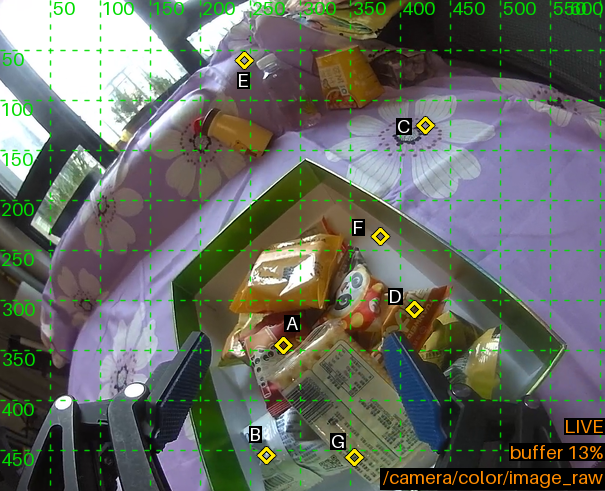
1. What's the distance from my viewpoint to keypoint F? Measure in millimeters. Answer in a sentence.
It's roughly 256 mm from the lens.
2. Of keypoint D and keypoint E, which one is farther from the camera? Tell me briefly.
Keypoint E, I'd say.
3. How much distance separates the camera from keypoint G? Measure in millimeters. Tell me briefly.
Somewhere near 126 mm.
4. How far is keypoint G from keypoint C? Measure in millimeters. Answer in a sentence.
It's about 405 mm.
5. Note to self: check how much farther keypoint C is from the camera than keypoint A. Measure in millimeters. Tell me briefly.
Approximately 149 mm.
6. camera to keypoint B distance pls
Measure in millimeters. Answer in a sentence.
I'd say 137 mm.
